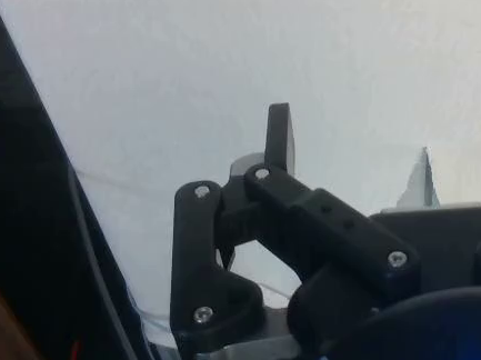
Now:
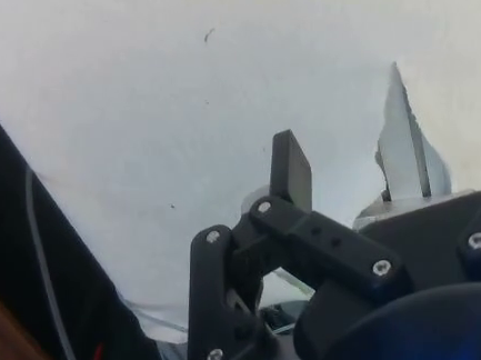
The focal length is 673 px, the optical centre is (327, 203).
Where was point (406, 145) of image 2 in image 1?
[418, 205]
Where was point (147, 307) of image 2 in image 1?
[156, 316]
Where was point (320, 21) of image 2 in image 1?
[372, 111]
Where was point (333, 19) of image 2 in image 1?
[383, 110]
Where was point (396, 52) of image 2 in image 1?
[427, 139]
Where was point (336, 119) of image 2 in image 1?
[366, 182]
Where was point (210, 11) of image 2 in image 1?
[283, 94]
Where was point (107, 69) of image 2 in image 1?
[180, 127]
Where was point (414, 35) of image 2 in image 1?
[445, 128]
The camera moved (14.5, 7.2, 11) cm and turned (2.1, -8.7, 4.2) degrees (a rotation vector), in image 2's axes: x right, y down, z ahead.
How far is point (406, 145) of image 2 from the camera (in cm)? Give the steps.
In image 1: (418, 205)
Lens distortion: small
With the camera's turn undone = (418, 205) rotated by (-2.1, 8.7, -4.2) degrees = (526, 219)
Shift in x = 526 - 406 = 120 px
Pixels from centre = 526 - 327 = 199 px
Depth = (focal length * move right - pixels from centre * move ahead) / shift = (673 * 14.5 - 199 * 11) / 120 = (9758.5 - 2189) / 120 = 7569.5 / 120 = 63.1 cm
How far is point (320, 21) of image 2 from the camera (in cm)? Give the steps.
In image 1: (372, 111)
Lens distortion: small
With the camera's turn undone = (372, 111) rotated by (-2.1, 8.7, -4.2) degrees = (470, 127)
Shift in x = 470 - 320 = 150 px
Pixels from centre = 470 - 327 = 143 px
Depth = (focal length * move right - pixels from centre * move ahead) / shift = (673 * 14.5 - 143 * 11) / 150 = (9758.5 - 1573) / 150 = 8185.5 / 150 = 54.6 cm
